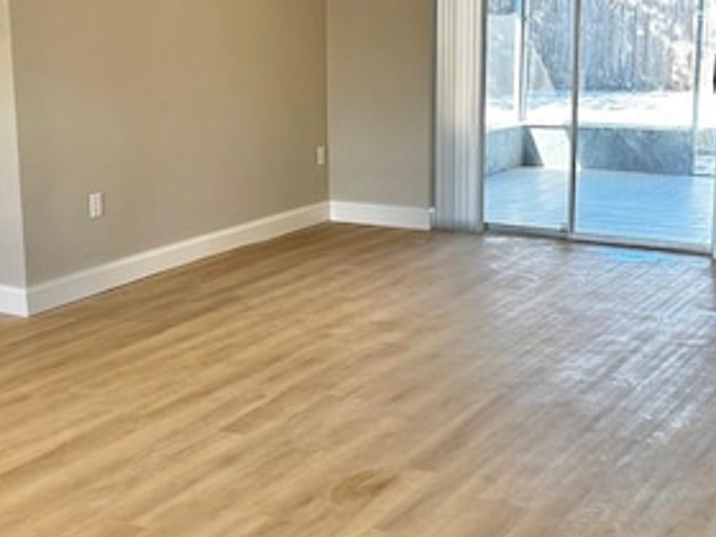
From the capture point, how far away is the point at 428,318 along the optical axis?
528cm

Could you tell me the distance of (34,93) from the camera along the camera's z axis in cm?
525

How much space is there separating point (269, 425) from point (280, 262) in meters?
2.55

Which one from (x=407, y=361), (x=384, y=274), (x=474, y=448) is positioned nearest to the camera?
(x=474, y=448)

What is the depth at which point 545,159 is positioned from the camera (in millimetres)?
7580

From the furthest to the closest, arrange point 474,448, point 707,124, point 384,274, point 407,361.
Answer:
point 707,124
point 384,274
point 407,361
point 474,448

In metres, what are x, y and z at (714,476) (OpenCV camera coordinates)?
(1.13, 0.66, 3.48)

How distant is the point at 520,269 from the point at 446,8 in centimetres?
187

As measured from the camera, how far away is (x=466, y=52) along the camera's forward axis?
22.9ft

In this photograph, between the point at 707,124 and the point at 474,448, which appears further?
the point at 707,124

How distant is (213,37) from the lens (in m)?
6.35

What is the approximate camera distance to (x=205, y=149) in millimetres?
6413

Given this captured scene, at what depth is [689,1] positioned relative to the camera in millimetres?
6558

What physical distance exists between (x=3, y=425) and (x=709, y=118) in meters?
5.00

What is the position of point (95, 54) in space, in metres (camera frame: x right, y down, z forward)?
(-1.32, -1.08, 5.56)

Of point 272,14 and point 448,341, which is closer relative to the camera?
point 448,341

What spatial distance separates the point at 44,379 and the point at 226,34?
2.74 m

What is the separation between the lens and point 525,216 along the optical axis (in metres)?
7.28

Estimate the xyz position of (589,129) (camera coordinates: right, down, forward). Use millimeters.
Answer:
(1534, -925, 7226)

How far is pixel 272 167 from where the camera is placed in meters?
7.03

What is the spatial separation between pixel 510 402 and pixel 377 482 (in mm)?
852

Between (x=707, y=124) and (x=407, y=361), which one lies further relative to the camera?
(x=707, y=124)

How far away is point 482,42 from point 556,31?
0.47 metres
